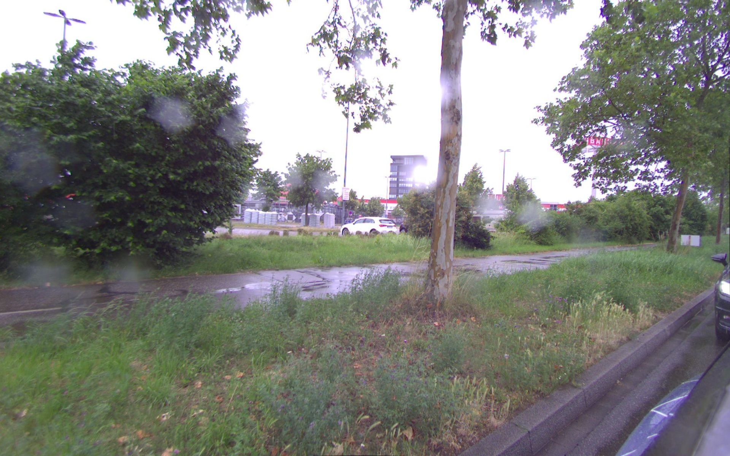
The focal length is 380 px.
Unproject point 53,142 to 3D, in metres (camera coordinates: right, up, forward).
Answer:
(-5.64, 1.43, 6.93)

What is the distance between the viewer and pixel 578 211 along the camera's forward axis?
28.6 metres

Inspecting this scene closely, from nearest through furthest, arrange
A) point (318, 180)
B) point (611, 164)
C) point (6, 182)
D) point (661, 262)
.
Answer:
point (6, 182) → point (661, 262) → point (611, 164) → point (318, 180)

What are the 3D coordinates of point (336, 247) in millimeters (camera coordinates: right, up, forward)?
(-917, -904, 14874)

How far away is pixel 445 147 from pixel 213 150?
5830 millimetres

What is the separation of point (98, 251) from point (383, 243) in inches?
385

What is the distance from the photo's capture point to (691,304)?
6617 mm

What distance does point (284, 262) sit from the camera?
10715mm

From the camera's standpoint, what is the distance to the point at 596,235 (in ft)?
101

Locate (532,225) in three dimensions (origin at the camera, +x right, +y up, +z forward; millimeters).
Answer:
(10430, -79, 22854)

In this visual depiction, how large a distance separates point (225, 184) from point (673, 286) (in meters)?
10.5

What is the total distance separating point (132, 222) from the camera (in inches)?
306

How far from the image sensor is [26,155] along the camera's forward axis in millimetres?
7367

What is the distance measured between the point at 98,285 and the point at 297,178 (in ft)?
95.9

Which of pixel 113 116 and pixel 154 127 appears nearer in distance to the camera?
pixel 113 116

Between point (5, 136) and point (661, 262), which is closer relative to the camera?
point (5, 136)

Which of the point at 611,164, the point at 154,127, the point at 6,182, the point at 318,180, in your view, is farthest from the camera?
the point at 318,180

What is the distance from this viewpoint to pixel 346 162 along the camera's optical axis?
36817mm

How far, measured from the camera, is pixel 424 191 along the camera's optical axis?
18.3 metres

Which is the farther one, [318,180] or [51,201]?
[318,180]

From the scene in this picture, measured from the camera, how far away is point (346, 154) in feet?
121

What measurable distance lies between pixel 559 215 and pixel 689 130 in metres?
12.0

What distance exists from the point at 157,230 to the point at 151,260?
1.08 meters
